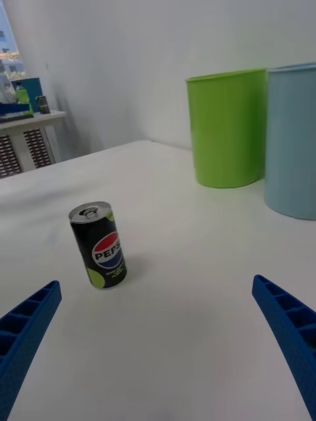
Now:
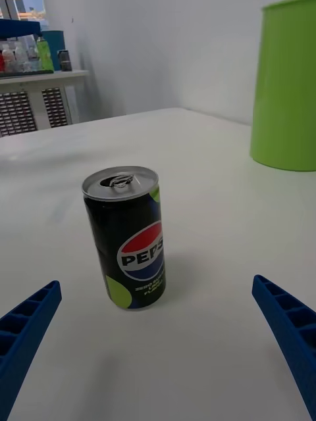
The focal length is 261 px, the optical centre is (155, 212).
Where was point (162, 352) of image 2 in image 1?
[124, 307]
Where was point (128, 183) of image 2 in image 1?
[95, 212]
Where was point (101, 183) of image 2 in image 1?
[79, 213]
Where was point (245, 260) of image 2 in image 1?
[179, 253]
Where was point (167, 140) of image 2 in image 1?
[134, 172]
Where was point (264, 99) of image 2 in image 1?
[196, 139]
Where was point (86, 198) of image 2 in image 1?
[71, 223]
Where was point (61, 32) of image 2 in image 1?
[38, 79]
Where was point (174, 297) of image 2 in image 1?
[132, 279]
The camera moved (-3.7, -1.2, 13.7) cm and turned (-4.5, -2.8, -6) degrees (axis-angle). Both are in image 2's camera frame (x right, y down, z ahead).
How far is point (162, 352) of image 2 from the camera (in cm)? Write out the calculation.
In image 1: (124, 307)
Lens distortion: small
With the camera's turn undone = (124, 307) rotated by (4.5, 2.8, 6) degrees = (129, 281)
Parallax in y = 281 - 352 = -71 px
Pixels from centre = 281 - 212 = 69 px
Depth = (focal length * move down - pixels from centre * move ahead) / parallax = (261 * (-1.2) - 69 * 13.7) / (-71) = (-313.2 - 945.3) / (-71) = -1258.5 / (-71) = 17.7 cm
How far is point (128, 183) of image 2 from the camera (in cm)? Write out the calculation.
In image 1: (95, 212)
Lens distortion: small
With the camera's turn undone = (95, 212) rotated by (4.5, 2.8, 6) degrees = (109, 186)
Parallax in x = 109 - 128 = -19 px
Pixels from centre = 109 - 155 = -46 px
Depth = (focal length * move right - pixels from centre * move ahead) / parallax = (261 * (-3.7) - (-46) * 13.7) / (-19) = (-965.7 - (-630.2)) / (-19) = -335.5 / (-19) = 17.7 cm
